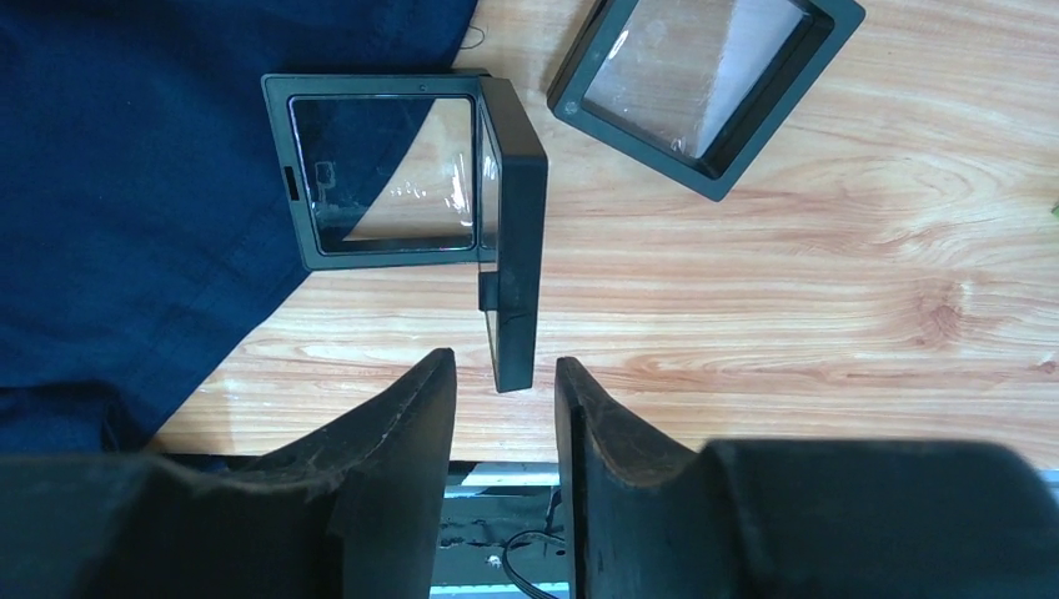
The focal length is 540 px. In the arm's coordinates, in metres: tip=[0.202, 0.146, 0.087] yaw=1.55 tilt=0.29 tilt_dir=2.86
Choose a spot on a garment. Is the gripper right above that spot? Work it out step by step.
Garment: pixel (152, 265)
Where the gripper would land: (496, 237)
Offset right in the image ≈ -0.132 m
Offset up in the image ≈ -0.004 m
Image right, in the arm's axes = (cos(yaw), sin(yaw)) = (cos(1.55), sin(1.55)) = (0.021, 1.000)
Image up, in the arm's axes = (-sin(yaw), cos(yaw)) = (-1.000, 0.021)
Move = offset right · image right + offset up · image up = -0.132 · (0.021, 1.000) + (-0.004) · (-1.000, 0.021) = (0.001, -0.132) m
Target = tip + move = (0.202, 0.146) + (0.001, -0.132) = (0.203, 0.014) m
Distance to move = √(0.001² + (-0.132)²) = 0.132 m
Lined up (within 0.02 m)? 0.132 ≥ 0.02, so no
